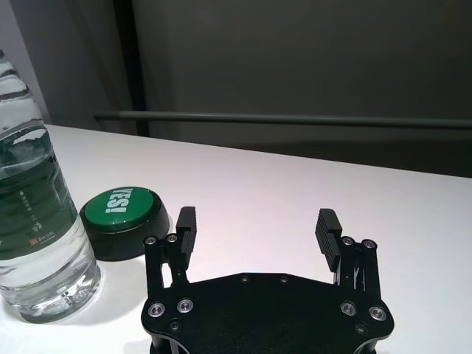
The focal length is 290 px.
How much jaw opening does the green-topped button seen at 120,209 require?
5.9cm
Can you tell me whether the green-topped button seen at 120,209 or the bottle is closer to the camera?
The bottle
